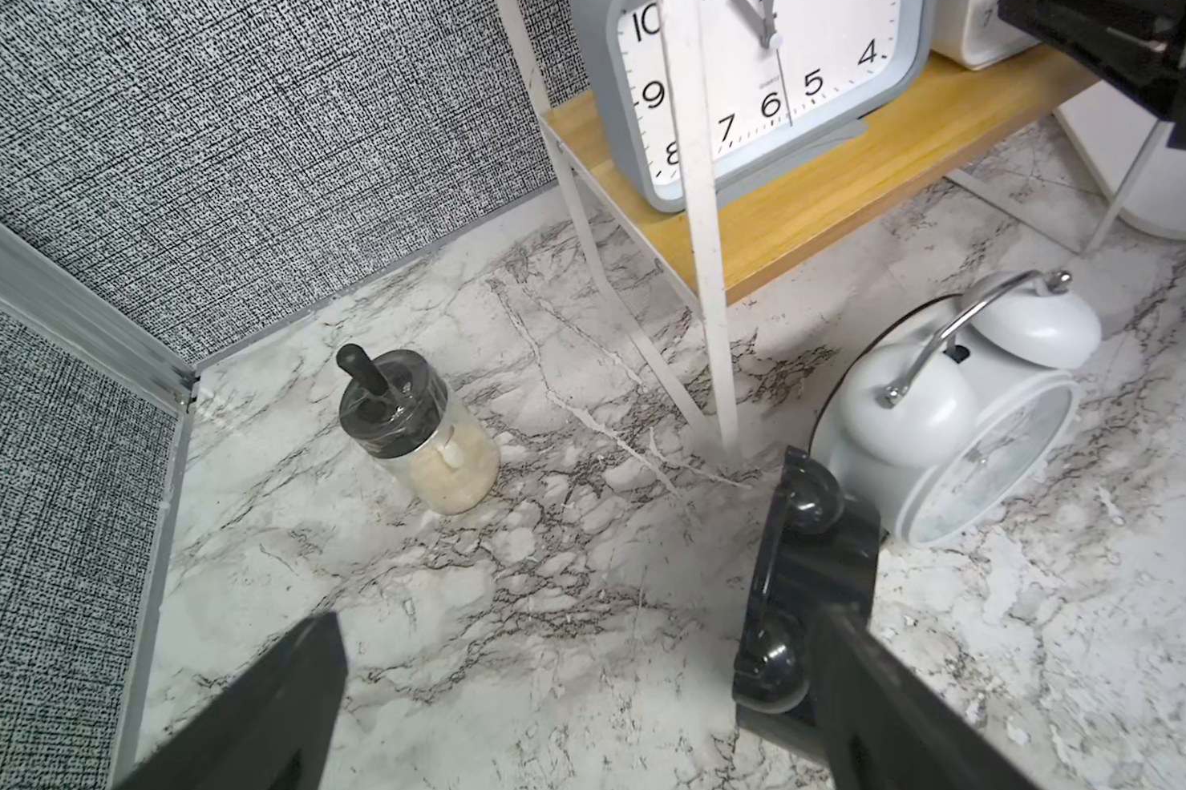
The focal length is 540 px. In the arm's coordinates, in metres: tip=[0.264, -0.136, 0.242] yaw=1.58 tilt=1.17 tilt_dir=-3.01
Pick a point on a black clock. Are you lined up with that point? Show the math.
Black clock: pixel (802, 562)
Spot straight below the gripper: (692, 750)
Gap right in the image ≈ 0.059 m
Gap up in the image ≈ 0.048 m
Image right, in the arm's axes = (cos(yaw), sin(yaw)) = (cos(1.58), sin(1.58)) = (-0.009, 1.000)
Image up, in the arm's axes = (-sin(yaw), cos(yaw)) = (-1.000, -0.009)
Move = gap right × image right + gap up × image up = 0.059 × (-0.009, 1.000) + 0.048 × (-1.000, -0.009) = (-0.049, 0.059) m
Target = tip + move = (0.264, -0.136) + (-0.049, 0.059) = (0.215, -0.077) m
Distance to move = √((-0.049)² + 0.059²) = 0.077 m
Lined up (within 0.02 m)? 0.077 ≥ 0.02, so no
